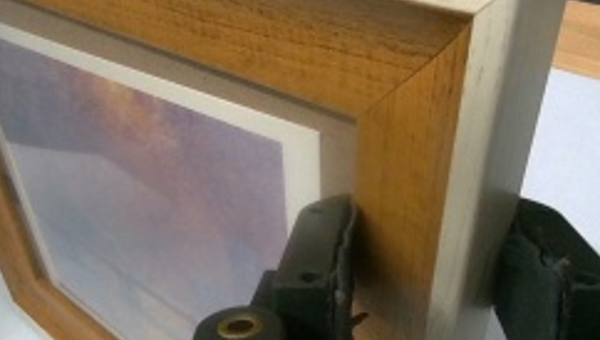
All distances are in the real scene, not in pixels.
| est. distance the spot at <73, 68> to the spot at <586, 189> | 23.0 centimetres. |
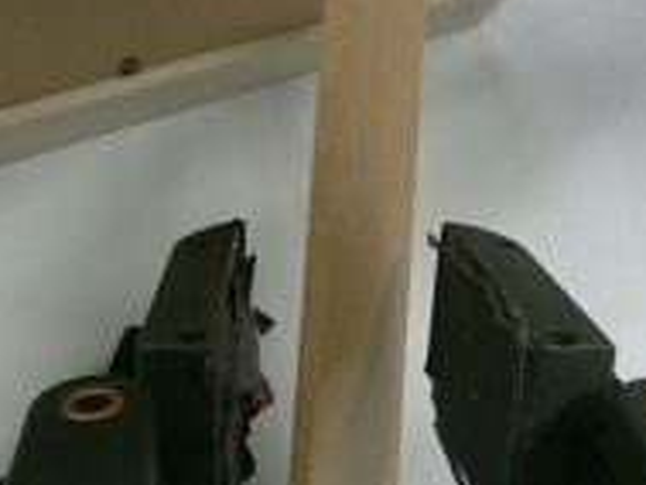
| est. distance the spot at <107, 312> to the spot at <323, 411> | 11.4 centimetres. |
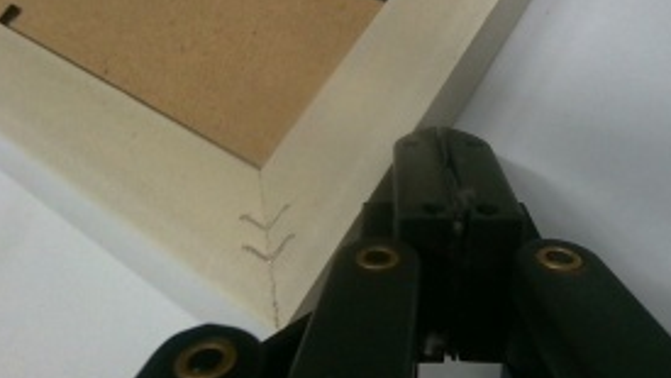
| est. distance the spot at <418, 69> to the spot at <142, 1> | 8.6 centimetres. |
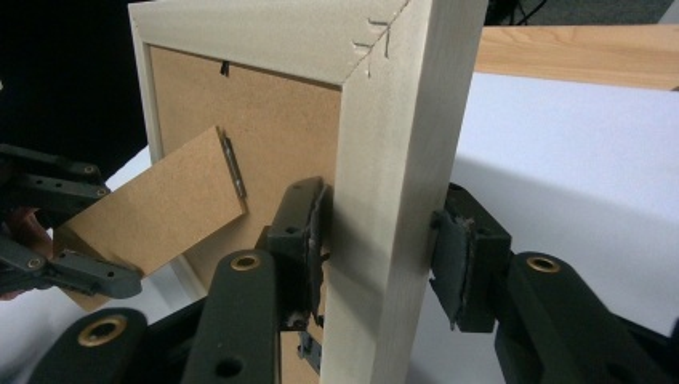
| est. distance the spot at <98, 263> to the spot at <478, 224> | 22.4 centimetres. |
